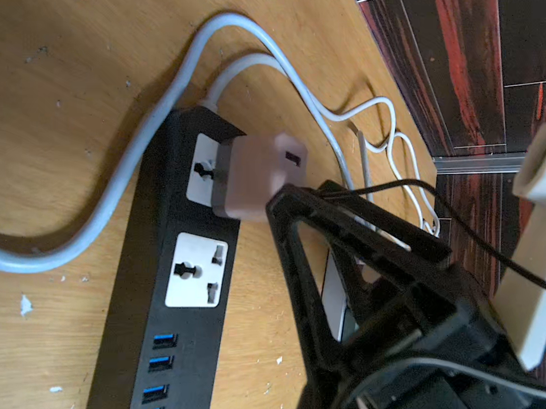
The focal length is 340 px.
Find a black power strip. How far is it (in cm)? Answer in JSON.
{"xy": [154, 375], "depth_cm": 15.7}
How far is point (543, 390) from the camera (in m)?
0.102
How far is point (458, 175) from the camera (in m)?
0.842
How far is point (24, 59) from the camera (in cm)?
13.7
